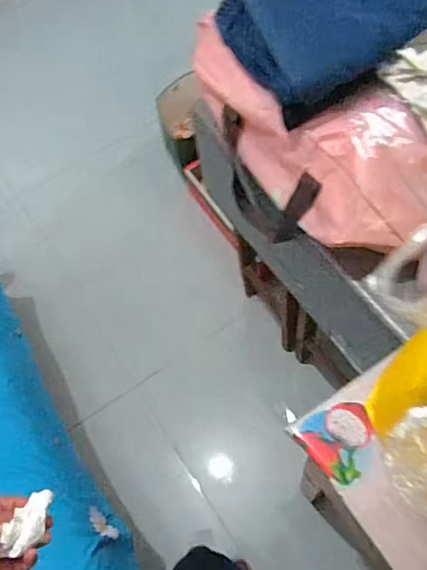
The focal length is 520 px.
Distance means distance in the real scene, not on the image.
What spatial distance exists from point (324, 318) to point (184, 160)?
828 millimetres

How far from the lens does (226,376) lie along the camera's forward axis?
5.676 feet

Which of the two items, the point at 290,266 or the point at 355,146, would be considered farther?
the point at 290,266

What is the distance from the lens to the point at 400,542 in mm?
511

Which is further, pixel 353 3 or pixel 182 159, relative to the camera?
pixel 182 159

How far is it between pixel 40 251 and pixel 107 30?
948 millimetres

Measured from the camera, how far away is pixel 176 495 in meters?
1.604

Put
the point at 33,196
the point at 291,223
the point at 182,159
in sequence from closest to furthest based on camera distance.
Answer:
the point at 291,223 → the point at 182,159 → the point at 33,196

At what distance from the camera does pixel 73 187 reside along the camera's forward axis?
7.435ft

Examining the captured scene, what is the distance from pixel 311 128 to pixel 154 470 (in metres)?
1.232

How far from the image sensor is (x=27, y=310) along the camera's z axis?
1.569m

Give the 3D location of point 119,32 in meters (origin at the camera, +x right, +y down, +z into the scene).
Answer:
(-0.379, -1.021, 2.246)

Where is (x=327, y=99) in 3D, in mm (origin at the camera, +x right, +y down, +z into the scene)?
(146, -233, 678)

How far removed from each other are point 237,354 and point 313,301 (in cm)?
80.6

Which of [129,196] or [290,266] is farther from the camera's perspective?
[129,196]

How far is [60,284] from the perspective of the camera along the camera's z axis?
7.419ft

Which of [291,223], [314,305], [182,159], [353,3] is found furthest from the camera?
[182,159]

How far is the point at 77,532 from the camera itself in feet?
3.061

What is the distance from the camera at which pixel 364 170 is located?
66.7 centimetres

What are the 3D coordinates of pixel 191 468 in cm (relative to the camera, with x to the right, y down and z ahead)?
(-6.9, 59.2, 163.5)

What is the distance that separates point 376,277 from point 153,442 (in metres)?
1.399

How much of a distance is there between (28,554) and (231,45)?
0.715 m

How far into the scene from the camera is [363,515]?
53.1 centimetres
